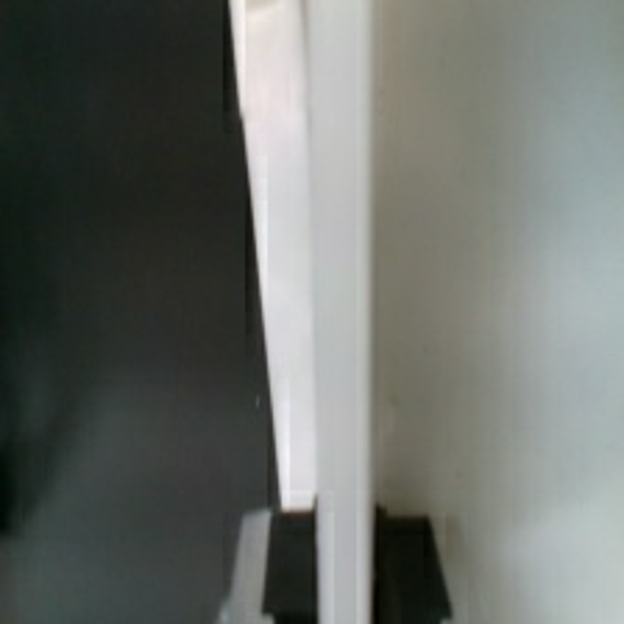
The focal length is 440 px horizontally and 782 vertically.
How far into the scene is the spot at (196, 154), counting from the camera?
17 cm

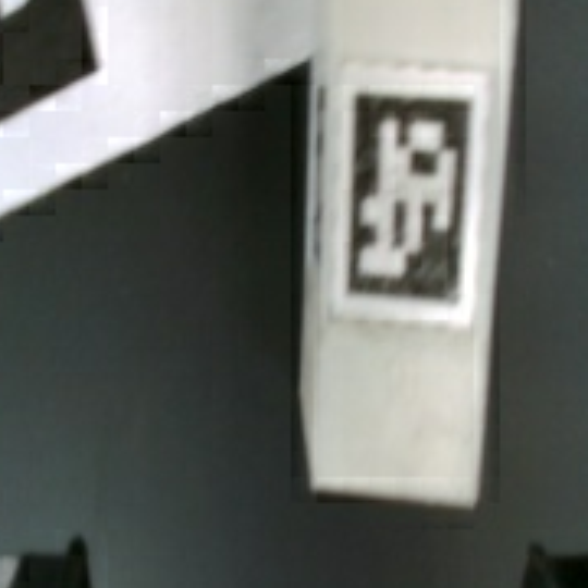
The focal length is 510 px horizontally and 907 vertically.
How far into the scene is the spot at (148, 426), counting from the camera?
12 cm

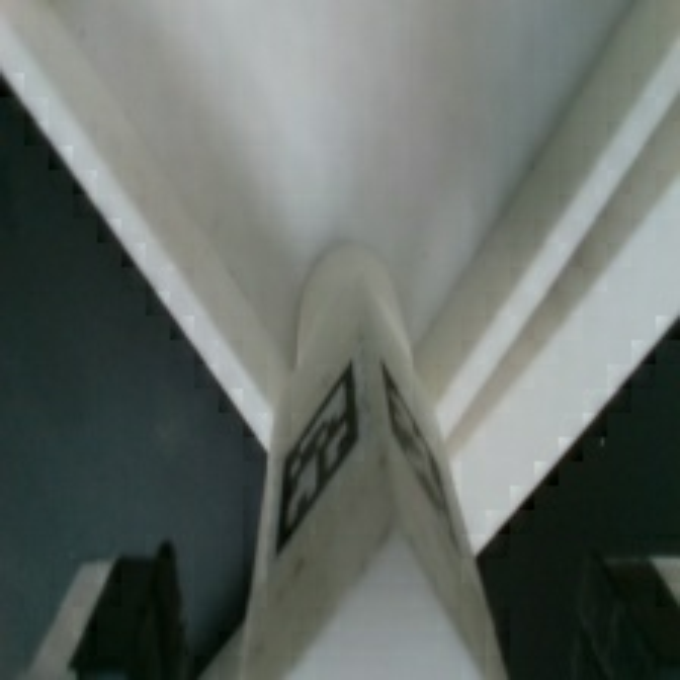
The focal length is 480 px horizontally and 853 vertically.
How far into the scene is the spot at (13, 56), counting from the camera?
11 cm

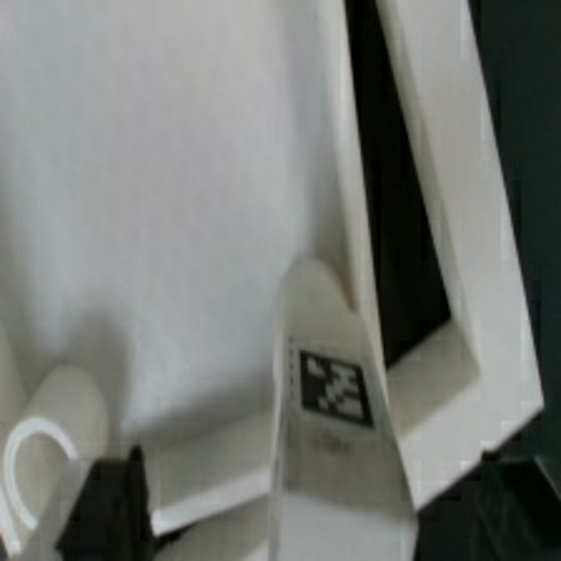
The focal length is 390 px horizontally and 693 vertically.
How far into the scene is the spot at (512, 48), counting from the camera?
16 cm

